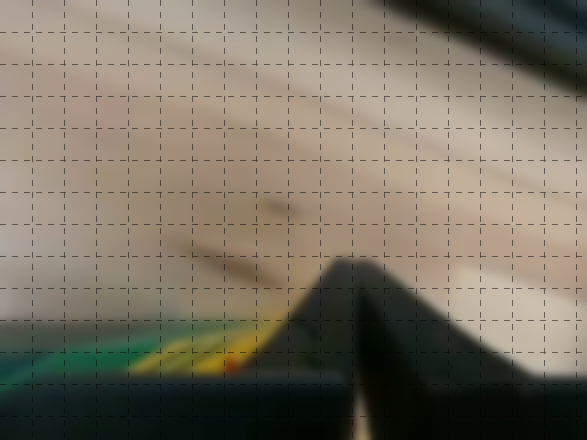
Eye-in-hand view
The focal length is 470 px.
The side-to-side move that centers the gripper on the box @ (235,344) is 27 mm to the left.
